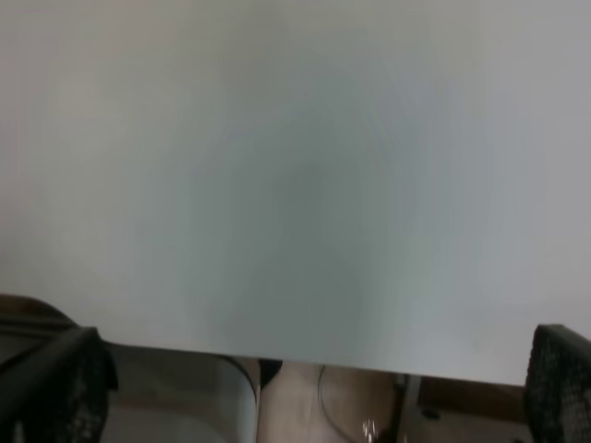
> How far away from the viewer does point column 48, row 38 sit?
0.308 m
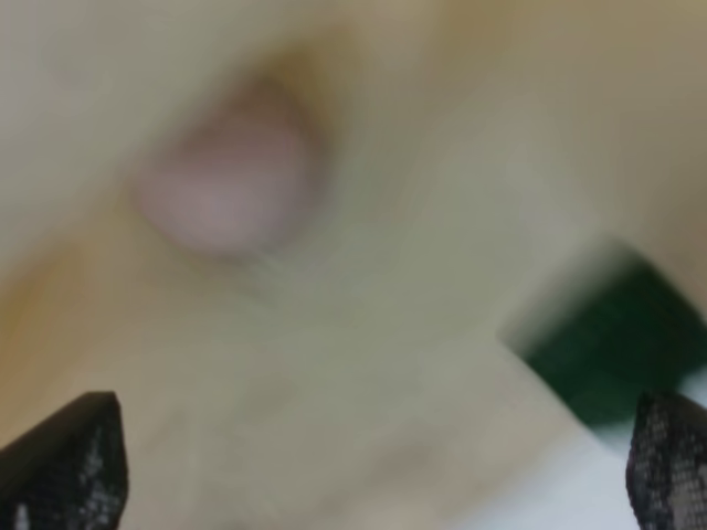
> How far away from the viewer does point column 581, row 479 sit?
0.229 m
